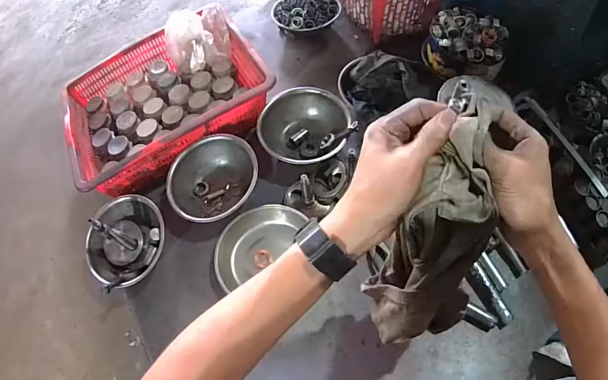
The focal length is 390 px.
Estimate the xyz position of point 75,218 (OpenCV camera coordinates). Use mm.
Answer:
(-545, 66, 801)

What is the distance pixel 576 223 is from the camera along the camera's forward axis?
2.147ft

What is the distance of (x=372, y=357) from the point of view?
629mm

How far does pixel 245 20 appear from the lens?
1058 mm

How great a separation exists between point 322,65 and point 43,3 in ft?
4.776

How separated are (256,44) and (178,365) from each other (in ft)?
3.023

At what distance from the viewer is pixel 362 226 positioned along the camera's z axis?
0.935 ft

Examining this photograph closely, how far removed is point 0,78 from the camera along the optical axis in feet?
3.780

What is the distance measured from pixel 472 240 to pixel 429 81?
54.5 centimetres

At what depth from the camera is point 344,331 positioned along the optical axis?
2.146ft

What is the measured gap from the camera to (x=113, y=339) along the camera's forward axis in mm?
699

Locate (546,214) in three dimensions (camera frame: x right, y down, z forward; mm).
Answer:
(184, 19, 253)

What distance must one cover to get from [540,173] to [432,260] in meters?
0.129

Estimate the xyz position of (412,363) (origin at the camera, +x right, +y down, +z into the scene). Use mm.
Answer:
(188, 306, 614)

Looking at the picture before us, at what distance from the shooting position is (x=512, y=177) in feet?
0.858

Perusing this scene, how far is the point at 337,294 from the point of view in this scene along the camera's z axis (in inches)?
27.37

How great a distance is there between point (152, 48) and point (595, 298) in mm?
1003
